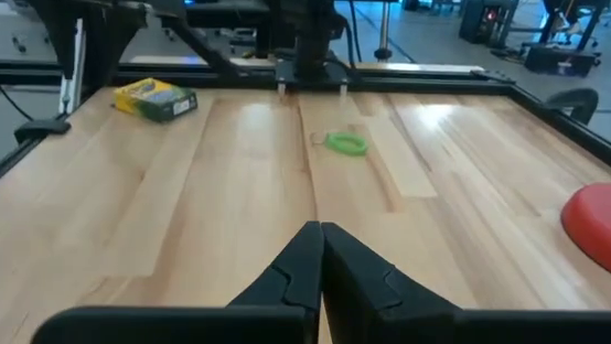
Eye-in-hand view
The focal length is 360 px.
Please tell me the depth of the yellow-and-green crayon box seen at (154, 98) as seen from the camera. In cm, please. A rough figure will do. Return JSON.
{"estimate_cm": 50}
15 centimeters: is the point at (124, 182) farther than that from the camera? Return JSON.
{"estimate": true}
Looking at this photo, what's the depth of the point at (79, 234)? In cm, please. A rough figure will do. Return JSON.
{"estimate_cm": 31}
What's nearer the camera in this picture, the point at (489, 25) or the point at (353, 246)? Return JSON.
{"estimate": "point at (353, 246)"}
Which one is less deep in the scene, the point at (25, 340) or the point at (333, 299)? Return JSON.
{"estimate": "point at (333, 299)"}
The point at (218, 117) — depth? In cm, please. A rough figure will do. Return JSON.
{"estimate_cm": 52}
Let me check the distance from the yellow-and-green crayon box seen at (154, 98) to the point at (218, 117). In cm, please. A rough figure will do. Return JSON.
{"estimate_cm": 9}
